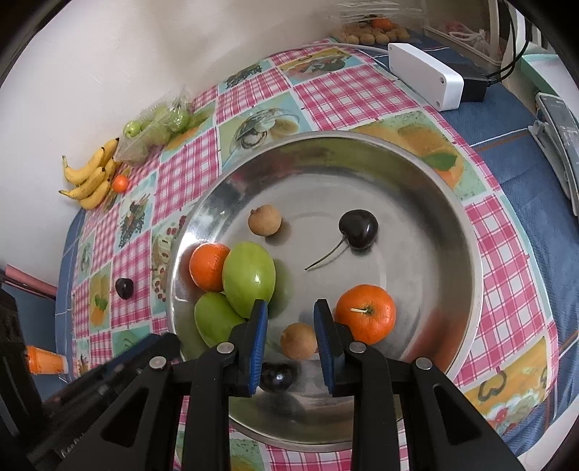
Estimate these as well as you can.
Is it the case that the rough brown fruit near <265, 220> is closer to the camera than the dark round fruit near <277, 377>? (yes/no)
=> no
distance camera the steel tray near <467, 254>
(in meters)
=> 0.099 m
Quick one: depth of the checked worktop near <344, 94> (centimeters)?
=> 21.7 cm
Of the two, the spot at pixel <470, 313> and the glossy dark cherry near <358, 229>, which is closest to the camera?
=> the spot at pixel <470, 313>
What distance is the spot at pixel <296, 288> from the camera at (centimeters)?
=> 16.6 cm
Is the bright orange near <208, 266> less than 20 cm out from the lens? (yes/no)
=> yes
